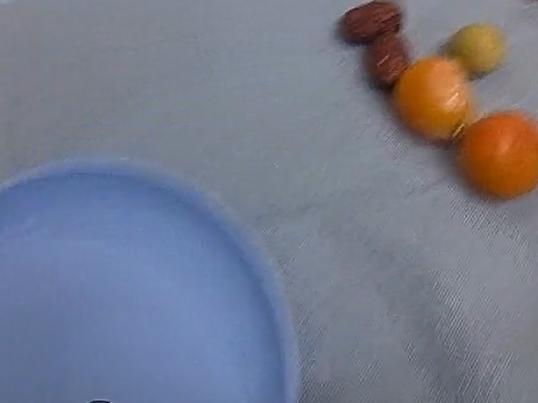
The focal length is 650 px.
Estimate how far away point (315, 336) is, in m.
0.262
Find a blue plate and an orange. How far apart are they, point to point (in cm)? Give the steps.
Blue plate: pixel (83, 284), depth ≈ 27.0 cm
Orange: pixel (502, 157), depth ≈ 26.5 cm
Difference in the image plane ≈ 18.7 cm
Depth difference = 27.0 - 26.5 = 0.5 cm
Total distance = sqrt(difference in the image plane^2 + depth difference^2) = sqrt(18.7^2 + 0.5^2) = 18.7 cm
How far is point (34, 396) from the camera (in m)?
0.252
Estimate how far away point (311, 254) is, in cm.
27.7
